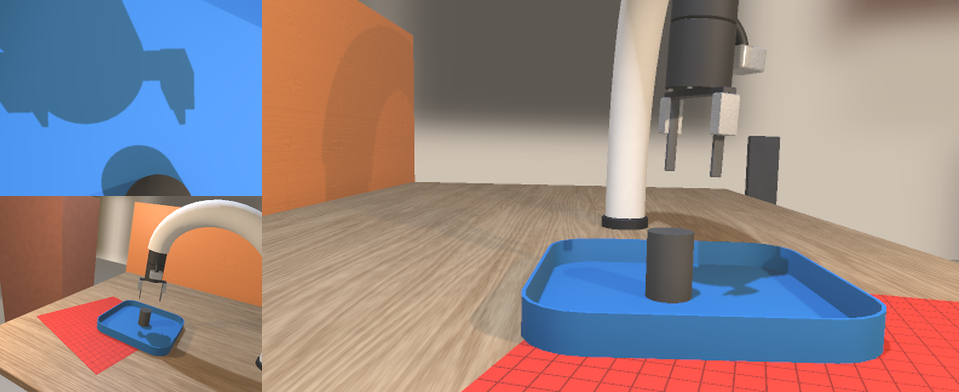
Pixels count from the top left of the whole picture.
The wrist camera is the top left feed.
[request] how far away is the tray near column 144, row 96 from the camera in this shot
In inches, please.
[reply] The distance between the lens and the tray near column 144, row 96 is 9.0 in.
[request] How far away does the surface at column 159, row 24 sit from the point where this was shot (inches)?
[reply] The z-distance from the camera to the surface at column 159, row 24 is 9.0 in.
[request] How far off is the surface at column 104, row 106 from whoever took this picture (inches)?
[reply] The surface at column 104, row 106 has a depth from the camera of 9.1 in.
